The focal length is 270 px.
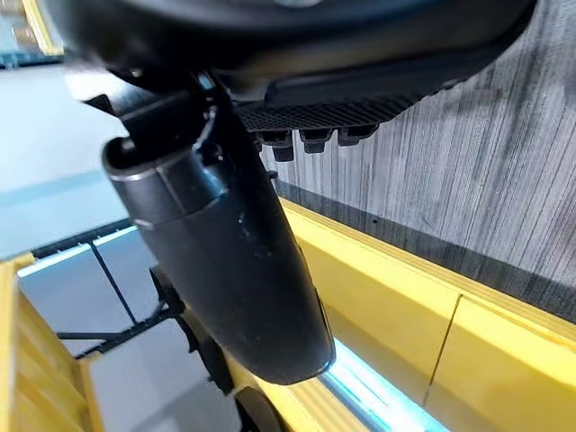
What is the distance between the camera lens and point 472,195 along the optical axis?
63.3cm

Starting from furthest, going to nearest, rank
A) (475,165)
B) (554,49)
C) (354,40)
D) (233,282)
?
(475,165), (554,49), (233,282), (354,40)

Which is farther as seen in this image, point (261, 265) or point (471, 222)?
point (471, 222)

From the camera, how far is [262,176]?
0.221ft

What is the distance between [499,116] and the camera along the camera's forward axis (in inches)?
21.30

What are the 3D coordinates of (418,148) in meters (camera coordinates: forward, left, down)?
(0.694, -0.336, -0.196)

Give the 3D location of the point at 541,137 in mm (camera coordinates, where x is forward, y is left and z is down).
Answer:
(500, -477, -163)

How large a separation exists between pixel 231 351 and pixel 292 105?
7.0cm

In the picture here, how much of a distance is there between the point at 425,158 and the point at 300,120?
718mm

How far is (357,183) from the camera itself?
891mm

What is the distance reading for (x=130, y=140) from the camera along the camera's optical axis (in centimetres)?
5.7

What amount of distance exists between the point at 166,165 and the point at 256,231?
24 mm

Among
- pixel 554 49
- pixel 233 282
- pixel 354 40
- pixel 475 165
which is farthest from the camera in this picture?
pixel 475 165

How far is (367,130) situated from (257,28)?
2.63 inches

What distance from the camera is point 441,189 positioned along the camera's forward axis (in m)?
0.68

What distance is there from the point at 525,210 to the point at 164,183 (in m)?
0.73

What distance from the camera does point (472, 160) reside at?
1.998ft

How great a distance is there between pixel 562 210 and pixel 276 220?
2.292 feet

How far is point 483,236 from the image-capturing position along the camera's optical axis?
2.118ft

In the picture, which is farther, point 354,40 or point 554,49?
point 554,49

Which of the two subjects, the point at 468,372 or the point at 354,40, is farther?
the point at 468,372

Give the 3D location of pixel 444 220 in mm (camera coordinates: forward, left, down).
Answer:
(708, -412, -9)

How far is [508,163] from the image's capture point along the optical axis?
1.829ft
